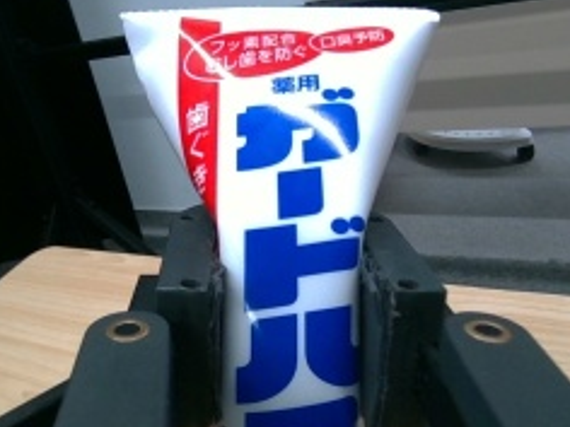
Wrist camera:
> Depth check: is point (138, 351) in front of point (469, 25) from the camera's point of view? Answer yes or no.
Yes.
> Tell me the distance between the camera and point (30, 283). [inches] Number only.
20.1
> Which one is more distant from the lens: point (394, 73) or point (102, 88)?
point (102, 88)
> Who's farther from the camera here, point (469, 47) or point (126, 194)?
point (126, 194)
> Q: distance between point (469, 25) and point (126, 194) (inches)? Number only.
39.5
> Calculate the distance from point (30, 283) to point (469, 47). [inches] Number only.
39.3
